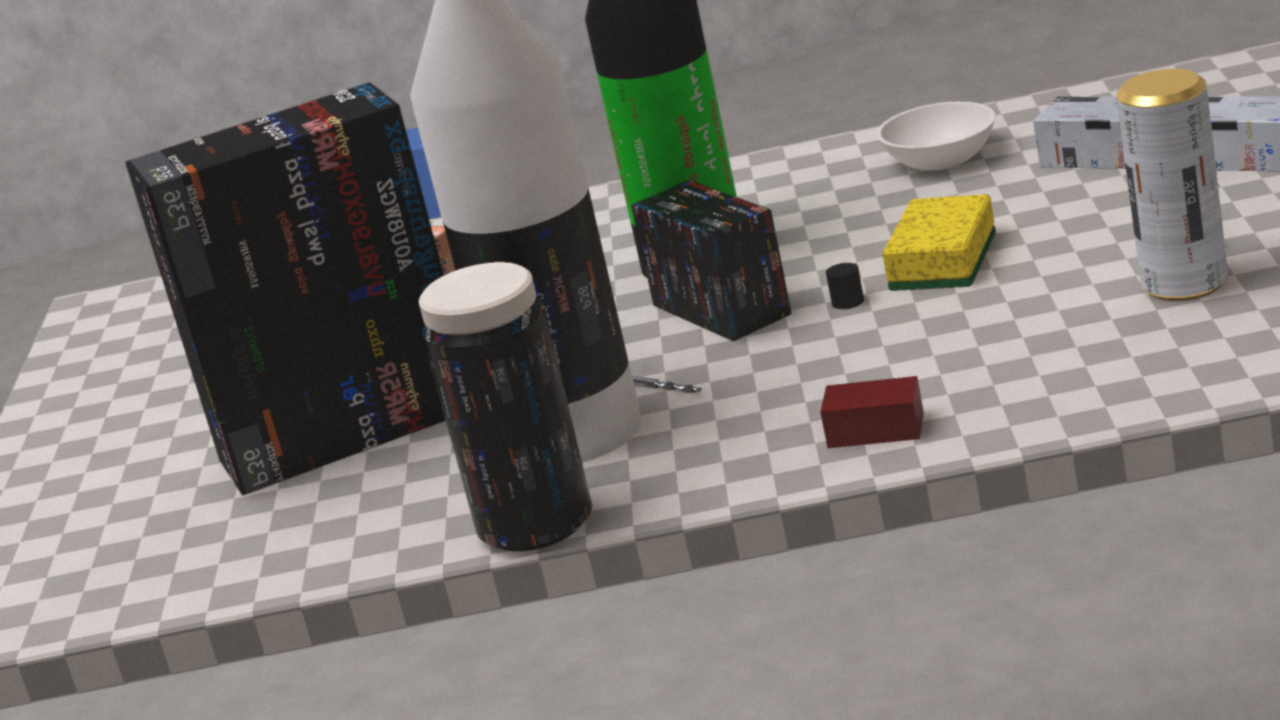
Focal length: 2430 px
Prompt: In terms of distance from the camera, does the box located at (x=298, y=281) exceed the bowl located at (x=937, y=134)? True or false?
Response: false

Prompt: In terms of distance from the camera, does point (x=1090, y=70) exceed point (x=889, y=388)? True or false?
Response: true

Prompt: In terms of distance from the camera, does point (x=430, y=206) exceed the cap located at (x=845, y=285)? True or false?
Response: true

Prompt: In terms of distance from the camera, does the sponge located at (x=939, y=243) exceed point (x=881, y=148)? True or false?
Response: false

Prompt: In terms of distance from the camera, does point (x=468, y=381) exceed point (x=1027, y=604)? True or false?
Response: false

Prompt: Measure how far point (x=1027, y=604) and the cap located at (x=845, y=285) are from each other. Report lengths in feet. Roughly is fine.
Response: It comes to 3 ft.

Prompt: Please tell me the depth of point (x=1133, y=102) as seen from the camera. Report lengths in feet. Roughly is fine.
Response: Roughly 5 ft.

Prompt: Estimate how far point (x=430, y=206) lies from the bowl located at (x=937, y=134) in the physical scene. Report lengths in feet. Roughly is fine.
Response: Estimated: 6 ft.

